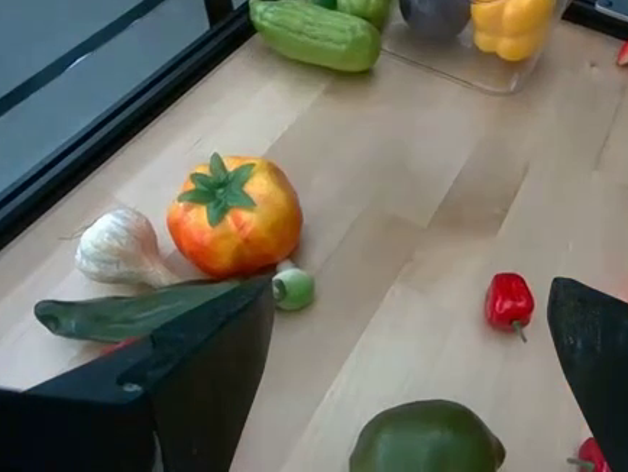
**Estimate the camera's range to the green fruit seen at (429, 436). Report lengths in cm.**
22.4 centimetres

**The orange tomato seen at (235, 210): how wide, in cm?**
7.7 centimetres

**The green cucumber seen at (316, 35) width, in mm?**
46 millimetres

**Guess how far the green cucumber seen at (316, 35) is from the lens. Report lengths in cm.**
40.1 centimetres

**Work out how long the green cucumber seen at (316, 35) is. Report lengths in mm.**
118 millimetres

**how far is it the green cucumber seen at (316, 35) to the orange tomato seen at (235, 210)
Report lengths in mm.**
202 millimetres

